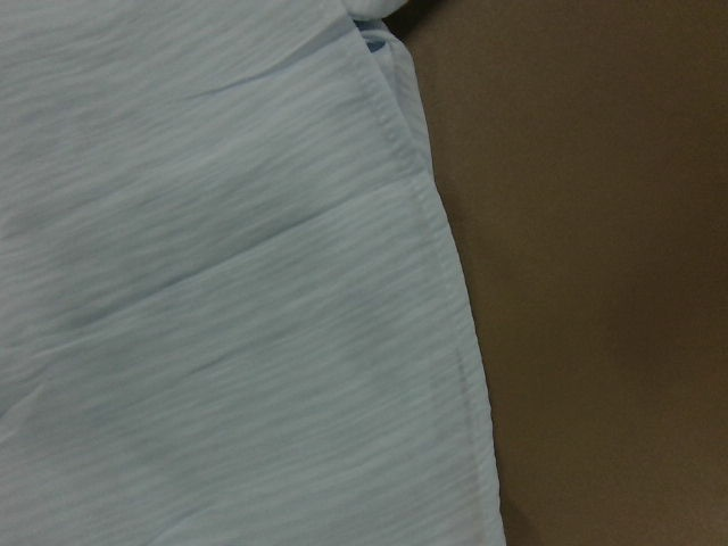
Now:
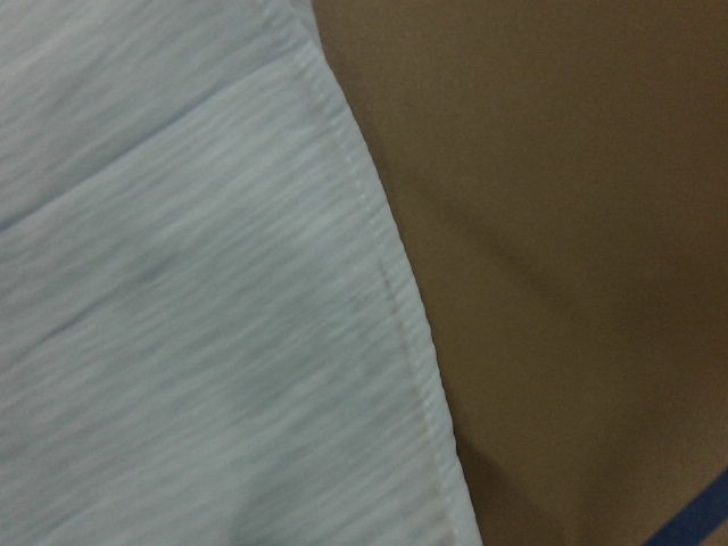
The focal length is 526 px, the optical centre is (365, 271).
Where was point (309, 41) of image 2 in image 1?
[425, 170]
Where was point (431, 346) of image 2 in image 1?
[490, 422]
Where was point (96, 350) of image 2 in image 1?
[231, 387]
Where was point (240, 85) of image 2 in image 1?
[366, 198]
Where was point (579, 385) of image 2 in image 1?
[605, 472]
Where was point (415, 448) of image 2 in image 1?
[467, 502]
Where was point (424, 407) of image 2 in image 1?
[479, 471]
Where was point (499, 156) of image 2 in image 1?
[563, 280]
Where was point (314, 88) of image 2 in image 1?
[424, 207]
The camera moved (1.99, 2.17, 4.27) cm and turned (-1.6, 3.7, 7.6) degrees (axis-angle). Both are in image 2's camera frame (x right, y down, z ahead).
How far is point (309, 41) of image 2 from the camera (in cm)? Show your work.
In image 1: (425, 170)
Lens distortion: small
Without the rotation = (425, 170) rotated by (1.6, -3.7, -7.6) degrees = (376, 150)
Parallax in y = 150 - 41 = 109 px
Pixels from centre = 150 - 271 = -121 px
Depth = (focal length * move down - pixels from centre * move ahead) / parallax = (526 * 2.17 - (-121) * 4.27) / 109 = (1141.42 - (-516.67)) / 109 = 1658.09 / 109 = 15.2 cm
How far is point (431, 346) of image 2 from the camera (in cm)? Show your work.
In image 1: (490, 422)
Lens distortion: small
Without the rotation = (490, 422) rotated by (1.6, -3.7, -7.6) degrees = (471, 389)
Parallax in y = 389 - 346 = 43 px
Pixels from centre = 389 - 271 = 118 px
Depth = (focal length * move down - pixels from centre * move ahead) / parallax = (526 * 2.17 - 118 * 4.27) / 43 = (1141.42 - 503.86) / 43 = 637.56 / 43 = 14.8 cm
